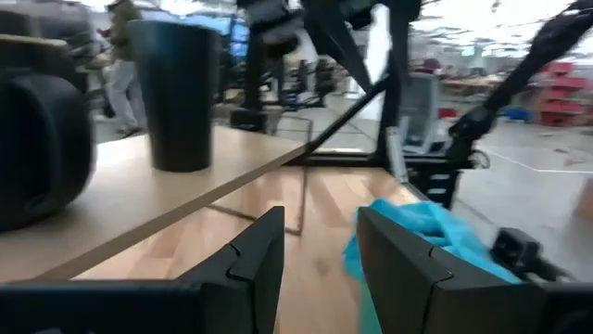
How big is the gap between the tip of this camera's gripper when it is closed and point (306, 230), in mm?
368

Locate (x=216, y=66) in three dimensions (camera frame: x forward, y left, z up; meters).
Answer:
(0.271, 0.074, 0.093)

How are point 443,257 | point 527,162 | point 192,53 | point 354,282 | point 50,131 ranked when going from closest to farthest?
point 443,257 → point 50,131 → point 192,53 → point 354,282 → point 527,162

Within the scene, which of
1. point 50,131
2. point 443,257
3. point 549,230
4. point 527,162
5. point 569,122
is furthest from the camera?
point 569,122

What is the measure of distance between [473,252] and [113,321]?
1.428 feet

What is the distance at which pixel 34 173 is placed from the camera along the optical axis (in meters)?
0.154

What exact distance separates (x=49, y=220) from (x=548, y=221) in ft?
9.923

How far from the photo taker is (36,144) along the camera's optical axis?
0.489 feet

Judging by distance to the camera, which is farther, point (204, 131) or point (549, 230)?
point (549, 230)

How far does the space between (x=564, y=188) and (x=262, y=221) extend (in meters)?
3.975

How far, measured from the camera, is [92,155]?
155 mm

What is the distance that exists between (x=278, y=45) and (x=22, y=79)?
0.204 meters

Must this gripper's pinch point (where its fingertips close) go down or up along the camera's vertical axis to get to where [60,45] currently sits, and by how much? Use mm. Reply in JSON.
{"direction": "up", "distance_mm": 91}

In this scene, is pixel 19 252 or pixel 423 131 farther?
pixel 423 131

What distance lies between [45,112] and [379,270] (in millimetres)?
158

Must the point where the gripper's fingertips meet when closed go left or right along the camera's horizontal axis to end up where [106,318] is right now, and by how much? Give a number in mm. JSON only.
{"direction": "left", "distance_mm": 33}

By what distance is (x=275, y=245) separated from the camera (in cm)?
7.9

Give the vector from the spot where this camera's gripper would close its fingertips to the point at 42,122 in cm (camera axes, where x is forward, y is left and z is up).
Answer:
(3.2, 13.2, 4.2)

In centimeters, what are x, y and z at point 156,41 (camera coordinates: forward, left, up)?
(23.2, 11.1, 10.0)

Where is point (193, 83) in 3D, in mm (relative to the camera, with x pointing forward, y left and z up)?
(255, 90, 73)

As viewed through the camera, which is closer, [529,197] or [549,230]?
[549,230]

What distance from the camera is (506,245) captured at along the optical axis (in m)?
0.401

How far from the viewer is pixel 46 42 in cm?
16.5

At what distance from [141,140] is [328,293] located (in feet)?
0.958

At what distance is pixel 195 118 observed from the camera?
0.887 feet

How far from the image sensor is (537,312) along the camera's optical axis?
0.121ft

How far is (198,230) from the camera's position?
1.475ft
